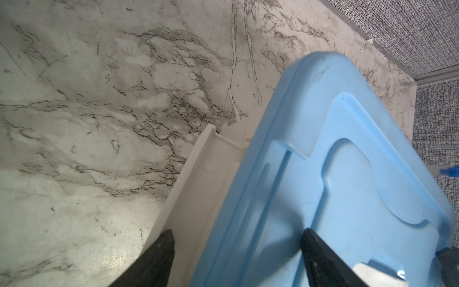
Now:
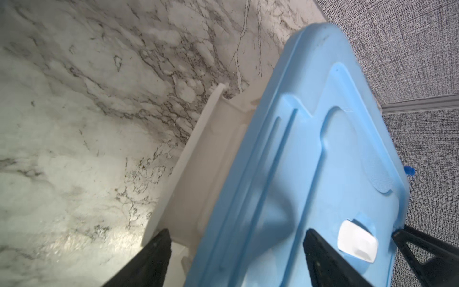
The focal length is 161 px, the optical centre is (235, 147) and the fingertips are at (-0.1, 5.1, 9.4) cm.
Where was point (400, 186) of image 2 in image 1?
[440, 214]
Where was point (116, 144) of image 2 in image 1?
[129, 219]
